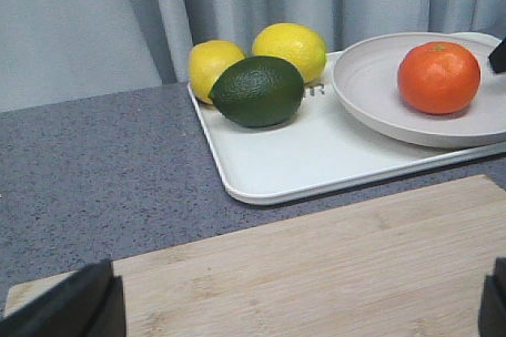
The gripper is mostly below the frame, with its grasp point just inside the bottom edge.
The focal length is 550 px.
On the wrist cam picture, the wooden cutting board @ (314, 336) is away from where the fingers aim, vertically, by 4.2 inches down.
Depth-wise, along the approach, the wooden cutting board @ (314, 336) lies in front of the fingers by 5.4 inches.
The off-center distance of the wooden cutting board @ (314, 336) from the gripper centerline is 0.4 inches right.
